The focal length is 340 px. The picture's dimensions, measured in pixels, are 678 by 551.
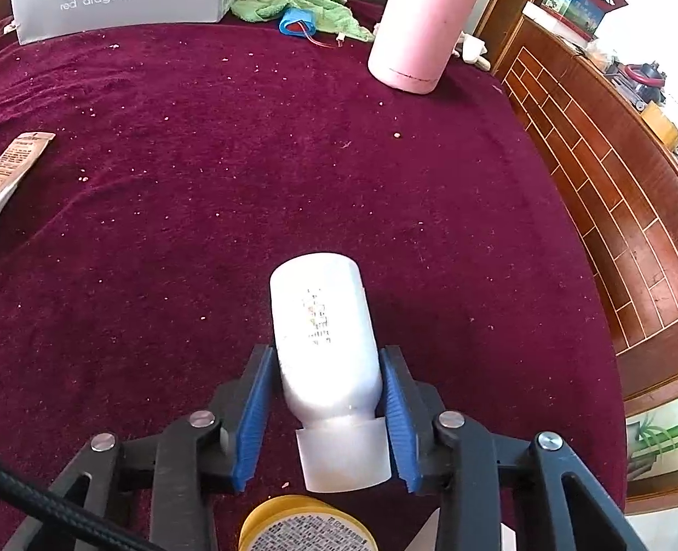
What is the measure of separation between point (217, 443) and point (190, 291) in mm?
75

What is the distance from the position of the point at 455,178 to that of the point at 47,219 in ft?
0.816

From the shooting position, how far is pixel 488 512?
0.048 m

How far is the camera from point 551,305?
179 mm

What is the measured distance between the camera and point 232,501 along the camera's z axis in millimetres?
95

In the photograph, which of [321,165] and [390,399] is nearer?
[390,399]

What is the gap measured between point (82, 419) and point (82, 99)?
0.223 metres

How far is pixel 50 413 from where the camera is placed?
0.087 m

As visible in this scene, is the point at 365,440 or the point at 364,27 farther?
the point at 364,27

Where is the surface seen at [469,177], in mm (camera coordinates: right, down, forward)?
(92, -69, 218)

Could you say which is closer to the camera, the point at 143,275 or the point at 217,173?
the point at 143,275

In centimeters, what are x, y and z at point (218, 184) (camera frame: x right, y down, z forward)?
(-6.1, -4.7, 16.1)

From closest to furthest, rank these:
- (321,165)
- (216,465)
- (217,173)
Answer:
(216,465)
(217,173)
(321,165)

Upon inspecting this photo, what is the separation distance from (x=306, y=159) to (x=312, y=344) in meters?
0.122

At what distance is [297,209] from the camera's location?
0.165 m

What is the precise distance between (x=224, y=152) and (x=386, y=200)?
0.095m

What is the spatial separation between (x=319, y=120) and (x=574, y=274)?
0.210m

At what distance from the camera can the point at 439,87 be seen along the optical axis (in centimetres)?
28.1

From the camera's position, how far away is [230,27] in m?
0.262

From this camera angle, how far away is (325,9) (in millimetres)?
314

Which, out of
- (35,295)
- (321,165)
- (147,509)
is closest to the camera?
(147,509)

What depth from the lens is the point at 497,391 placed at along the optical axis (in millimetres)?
143

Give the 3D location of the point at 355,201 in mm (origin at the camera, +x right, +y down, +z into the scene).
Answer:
(9, -40, 178)
